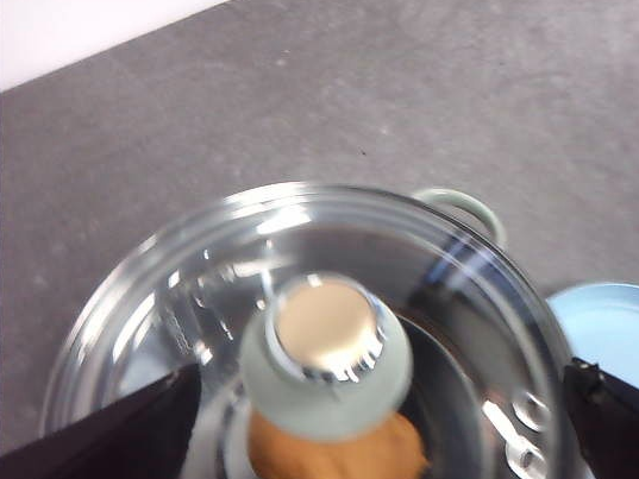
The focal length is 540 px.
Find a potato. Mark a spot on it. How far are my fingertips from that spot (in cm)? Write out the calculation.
Where the fingertips would meet: pixel (384, 378), depth ~ 13.3 cm
Potato: pixel (338, 462), depth ~ 26.8 cm
Forward = object depth - fingertip depth = 26.8 - 13.3 = 13.5 cm
Right of the fingertips ~ -2.3 cm
Down from the fingertips ~ 6.9 cm
Distance = sqrt(forward**2 + right**2 + down**2) = sqrt(13.5**2 + (-2.3)**2 + 6.9**2) = 15.3 cm
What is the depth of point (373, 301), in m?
0.220
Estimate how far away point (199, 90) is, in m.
0.564
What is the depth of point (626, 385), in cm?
11.5
